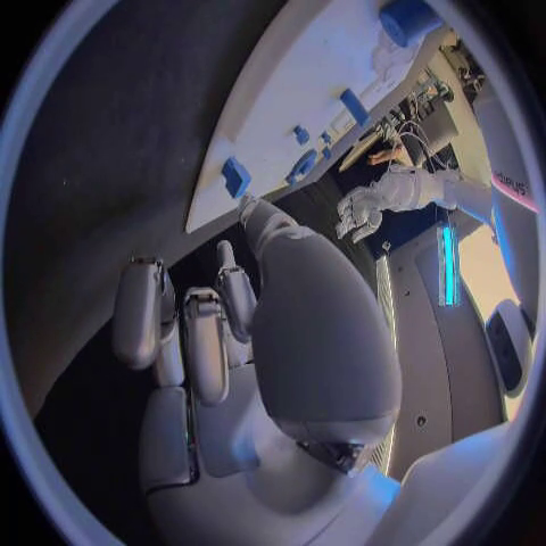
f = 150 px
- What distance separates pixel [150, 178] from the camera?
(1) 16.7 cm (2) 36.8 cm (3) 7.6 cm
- 3
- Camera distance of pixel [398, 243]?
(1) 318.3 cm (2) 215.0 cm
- 2
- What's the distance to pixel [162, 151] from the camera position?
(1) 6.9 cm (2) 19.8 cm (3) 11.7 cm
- 1
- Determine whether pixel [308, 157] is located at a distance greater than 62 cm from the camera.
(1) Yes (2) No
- 2
